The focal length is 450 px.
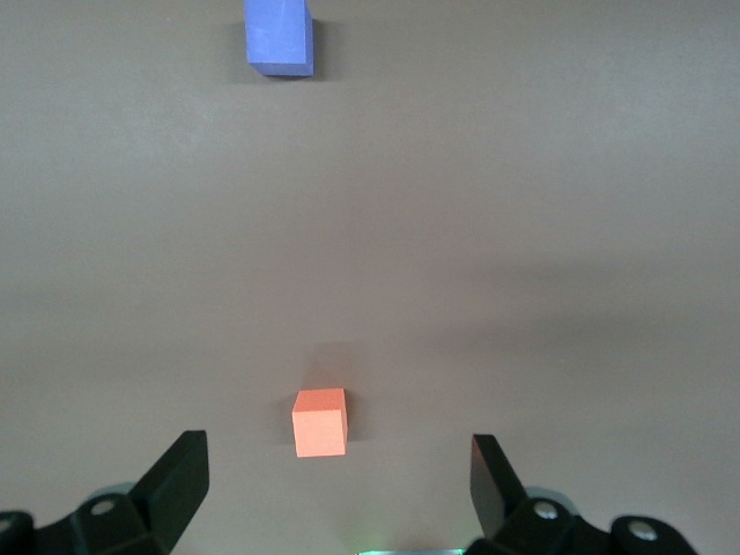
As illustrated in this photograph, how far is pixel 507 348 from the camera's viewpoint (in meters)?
0.585

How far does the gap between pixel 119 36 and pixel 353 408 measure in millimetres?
527

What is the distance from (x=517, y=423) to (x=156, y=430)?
1.620 feet

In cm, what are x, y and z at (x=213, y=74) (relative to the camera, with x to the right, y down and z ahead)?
(-18.2, -23.3, 50.6)

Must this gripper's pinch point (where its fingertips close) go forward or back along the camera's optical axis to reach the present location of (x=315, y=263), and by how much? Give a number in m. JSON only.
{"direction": "forward", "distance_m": 0.393}

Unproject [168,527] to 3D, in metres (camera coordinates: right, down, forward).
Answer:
(-0.057, 0.070, 0.124)

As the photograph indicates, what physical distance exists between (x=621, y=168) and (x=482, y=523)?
52.1 cm

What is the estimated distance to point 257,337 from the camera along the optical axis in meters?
0.579

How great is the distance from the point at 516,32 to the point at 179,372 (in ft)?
1.920

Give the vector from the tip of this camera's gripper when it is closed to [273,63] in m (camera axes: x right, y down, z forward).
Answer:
(-0.090, -0.278, 0.286)

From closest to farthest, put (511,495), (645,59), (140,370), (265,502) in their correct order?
(511,495) → (645,59) → (140,370) → (265,502)

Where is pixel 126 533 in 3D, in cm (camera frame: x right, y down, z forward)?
(-5.7, 5.9, 10.3)

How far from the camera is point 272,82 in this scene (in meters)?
0.509

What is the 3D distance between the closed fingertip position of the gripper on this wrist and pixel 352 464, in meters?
0.501

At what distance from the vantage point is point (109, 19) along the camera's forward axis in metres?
0.492

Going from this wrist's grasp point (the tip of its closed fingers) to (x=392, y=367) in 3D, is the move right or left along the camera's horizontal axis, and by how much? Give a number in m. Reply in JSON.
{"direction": "right", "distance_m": 0.037}

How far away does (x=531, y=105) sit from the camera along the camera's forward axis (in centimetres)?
51.7

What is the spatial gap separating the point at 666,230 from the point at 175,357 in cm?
64.6

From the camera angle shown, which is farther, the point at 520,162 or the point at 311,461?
the point at 311,461

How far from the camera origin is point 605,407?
23.87 inches

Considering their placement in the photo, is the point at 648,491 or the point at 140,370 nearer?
the point at 140,370

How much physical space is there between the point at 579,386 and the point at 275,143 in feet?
1.646

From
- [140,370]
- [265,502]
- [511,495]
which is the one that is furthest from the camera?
[265,502]

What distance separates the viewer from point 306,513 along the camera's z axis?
641mm

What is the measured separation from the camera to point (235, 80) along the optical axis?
0.508m

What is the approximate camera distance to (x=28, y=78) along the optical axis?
505 millimetres

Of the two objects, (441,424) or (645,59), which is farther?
(441,424)
